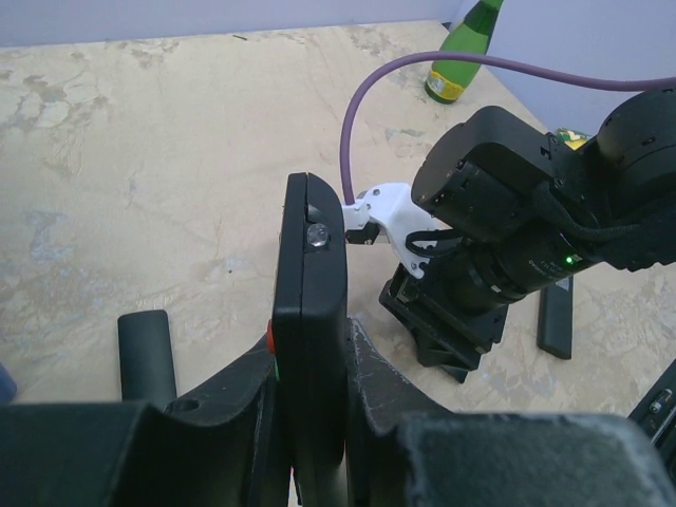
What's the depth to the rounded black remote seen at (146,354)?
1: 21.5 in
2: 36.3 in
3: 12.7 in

3

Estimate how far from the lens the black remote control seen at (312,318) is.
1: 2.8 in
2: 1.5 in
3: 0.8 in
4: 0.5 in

1

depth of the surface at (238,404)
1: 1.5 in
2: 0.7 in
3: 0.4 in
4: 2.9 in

4

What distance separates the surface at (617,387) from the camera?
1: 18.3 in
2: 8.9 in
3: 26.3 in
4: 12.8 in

1

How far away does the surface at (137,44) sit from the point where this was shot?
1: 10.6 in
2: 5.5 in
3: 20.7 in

3

